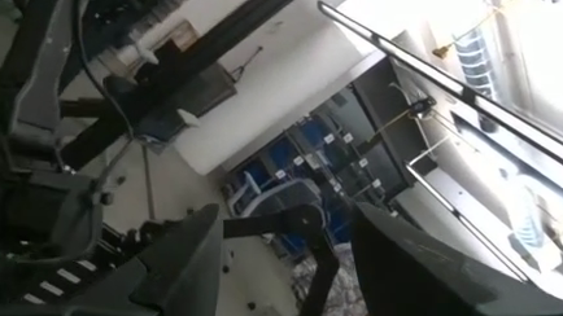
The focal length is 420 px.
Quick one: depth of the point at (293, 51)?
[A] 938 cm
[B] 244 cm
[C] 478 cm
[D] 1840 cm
C
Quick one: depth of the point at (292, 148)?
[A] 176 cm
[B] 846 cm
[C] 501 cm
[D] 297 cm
C
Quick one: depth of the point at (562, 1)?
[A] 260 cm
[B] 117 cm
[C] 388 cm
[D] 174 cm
A
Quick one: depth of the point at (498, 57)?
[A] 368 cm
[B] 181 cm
A
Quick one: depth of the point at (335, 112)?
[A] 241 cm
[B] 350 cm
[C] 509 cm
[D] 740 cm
C
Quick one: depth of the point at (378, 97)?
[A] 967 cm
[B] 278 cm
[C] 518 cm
C
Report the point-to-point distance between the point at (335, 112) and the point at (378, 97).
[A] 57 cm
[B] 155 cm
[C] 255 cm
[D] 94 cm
A
